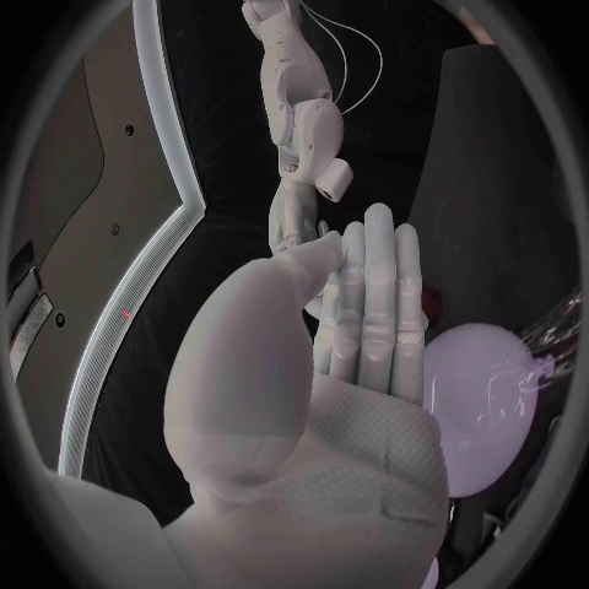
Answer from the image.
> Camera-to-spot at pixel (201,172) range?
about 121.7 cm
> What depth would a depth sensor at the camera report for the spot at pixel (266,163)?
about 104.2 cm
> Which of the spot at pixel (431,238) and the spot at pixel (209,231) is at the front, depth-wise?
the spot at pixel (431,238)
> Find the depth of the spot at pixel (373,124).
about 69.1 cm
